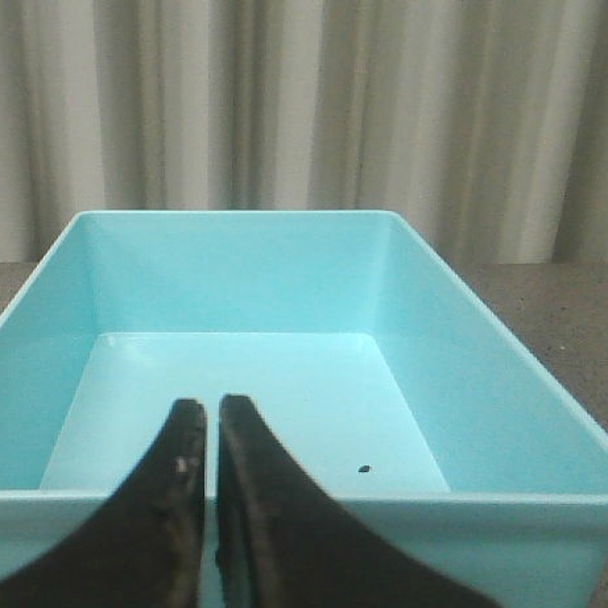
<question>Which direction and how far sideways to align the fingertips with the blue box at (472, 397)? In centimeters, please. Just the number. Use signs: + is right.</question>
<answer>+13.1</answer>
<question>How far does the arm still need to advance before the fingertips are even with the blue box at (472, 397)? In centimeters, please. Just the number.</question>
<answer>18.1</answer>
